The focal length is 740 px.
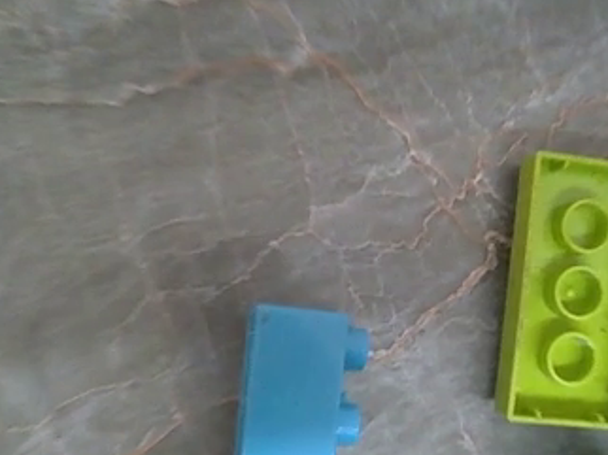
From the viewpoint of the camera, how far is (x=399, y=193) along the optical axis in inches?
7.32

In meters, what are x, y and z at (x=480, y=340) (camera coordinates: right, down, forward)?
(0.045, 0.029, 0.185)

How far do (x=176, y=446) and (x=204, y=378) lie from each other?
18mm

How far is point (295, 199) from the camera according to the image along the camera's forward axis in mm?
183

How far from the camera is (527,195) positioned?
177mm

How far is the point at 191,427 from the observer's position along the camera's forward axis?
17.6 cm

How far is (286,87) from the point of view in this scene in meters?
0.185

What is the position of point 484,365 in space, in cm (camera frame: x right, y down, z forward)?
(4.6, 3.5, 18.5)

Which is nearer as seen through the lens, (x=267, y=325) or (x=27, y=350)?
(x=267, y=325)

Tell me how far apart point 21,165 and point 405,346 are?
102 millimetres

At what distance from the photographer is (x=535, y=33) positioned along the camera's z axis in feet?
0.632

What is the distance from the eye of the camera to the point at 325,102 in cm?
18.6

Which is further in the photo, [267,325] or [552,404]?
[552,404]

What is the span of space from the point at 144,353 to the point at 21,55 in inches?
2.97

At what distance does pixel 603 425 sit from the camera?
0.567 feet

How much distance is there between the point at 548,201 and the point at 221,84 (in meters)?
0.084

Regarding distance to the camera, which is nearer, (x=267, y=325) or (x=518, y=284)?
(x=267, y=325)

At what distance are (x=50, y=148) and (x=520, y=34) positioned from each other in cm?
11.9

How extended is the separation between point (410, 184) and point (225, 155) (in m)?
0.046

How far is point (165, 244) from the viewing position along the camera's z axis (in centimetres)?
17.9

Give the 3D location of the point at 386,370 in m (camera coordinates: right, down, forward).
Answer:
(0.020, 0.036, 0.182)
